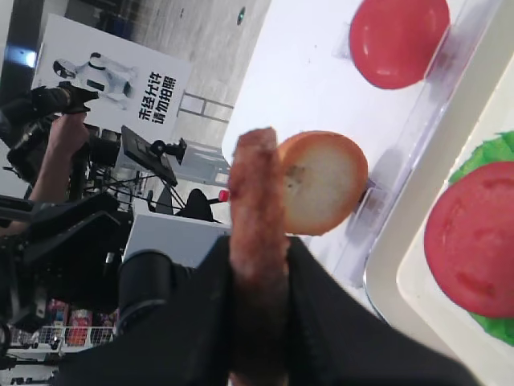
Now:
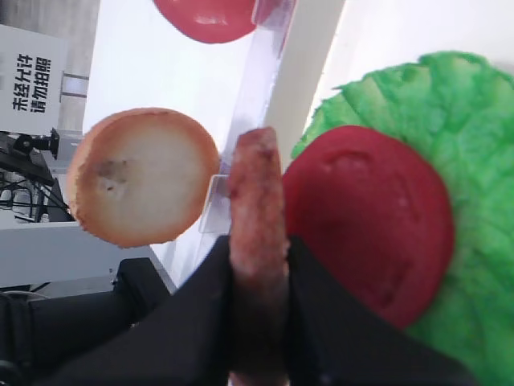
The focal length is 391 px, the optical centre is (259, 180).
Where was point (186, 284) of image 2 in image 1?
on the gripper
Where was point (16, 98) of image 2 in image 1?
[142, 108]
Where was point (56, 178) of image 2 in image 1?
[178, 181]
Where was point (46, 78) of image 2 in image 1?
[170, 94]
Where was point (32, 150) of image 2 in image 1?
[162, 154]
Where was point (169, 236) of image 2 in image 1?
[319, 231]
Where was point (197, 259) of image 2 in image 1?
[330, 257]
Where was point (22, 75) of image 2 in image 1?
[151, 90]
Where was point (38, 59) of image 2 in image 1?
[165, 78]
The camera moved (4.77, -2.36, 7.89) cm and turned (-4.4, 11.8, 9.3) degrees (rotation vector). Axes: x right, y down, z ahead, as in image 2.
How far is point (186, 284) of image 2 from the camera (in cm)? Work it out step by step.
Match in image 1: it moves with the camera, so can't triangulate
Estimated depth ≈ 8.8 cm
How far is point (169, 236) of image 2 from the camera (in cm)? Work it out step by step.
Match in image 1: (319, 231)
Lens distortion: small
Corrected for the turn = (319, 231) rotated by (4.4, -11.8, -9.3) degrees = (243, 197)
Shift in x = 243 − 169 = 74 px
Pixels from centre = 243 − 259 = -16 px
Depth = (focal length × move right − pixels from centre × move ahead) ÷ shift = (391 × 4.77 − (-16) × 7.89) ÷ 74 = (1865.07 − (-126.24)) ÷ 74 = 1991.31 ÷ 74 = 26.9 cm
